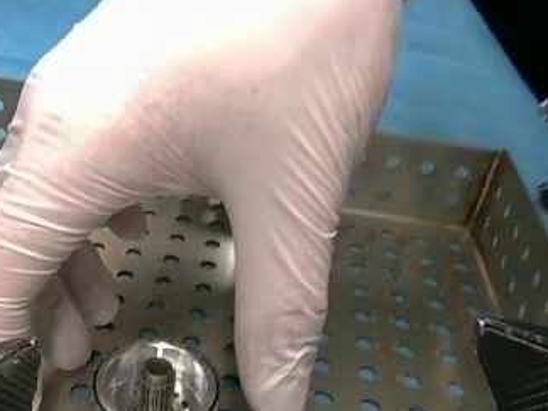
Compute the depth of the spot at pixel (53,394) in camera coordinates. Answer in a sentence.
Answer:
From where the picture was taken, the spot at pixel (53,394) is about 19.0cm away.
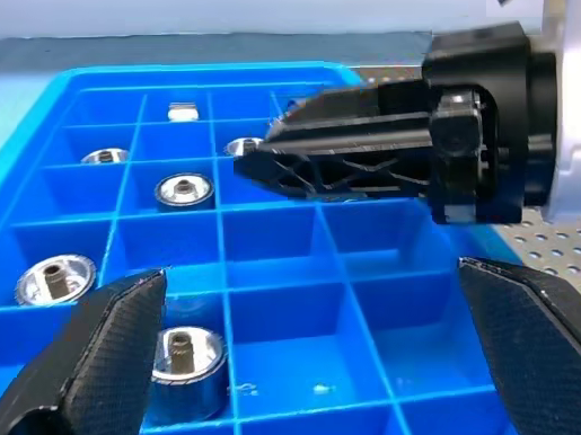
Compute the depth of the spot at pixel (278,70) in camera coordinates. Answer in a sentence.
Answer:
From where the picture was taken, the spot at pixel (278,70) is about 35.6cm away.
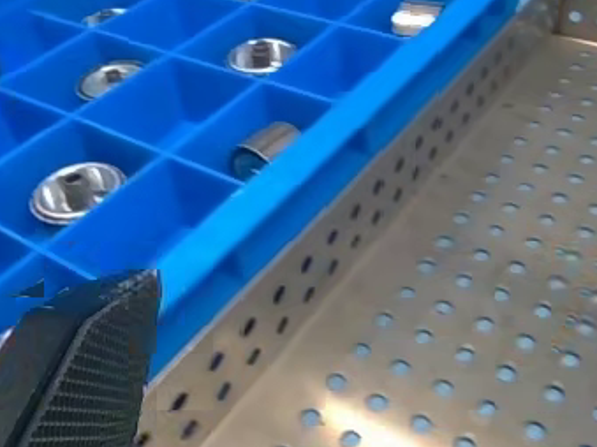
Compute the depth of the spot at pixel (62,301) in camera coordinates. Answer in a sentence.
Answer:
From where the picture was taken, the spot at pixel (62,301) is about 8.3cm away.
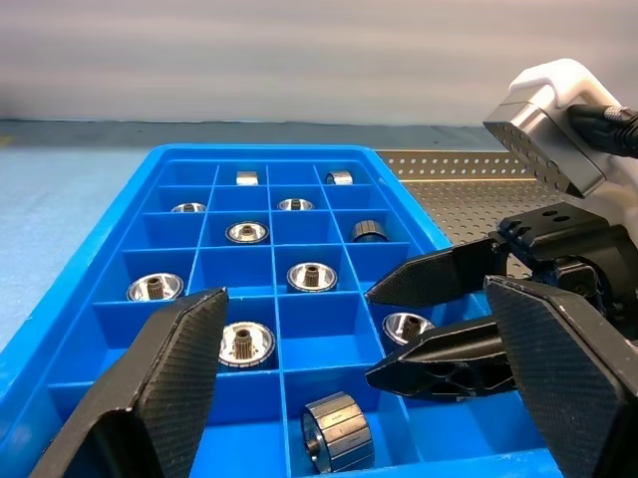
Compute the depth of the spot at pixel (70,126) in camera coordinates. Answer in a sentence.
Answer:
From where the picture was taken, the spot at pixel (70,126) is about 59.2cm away.
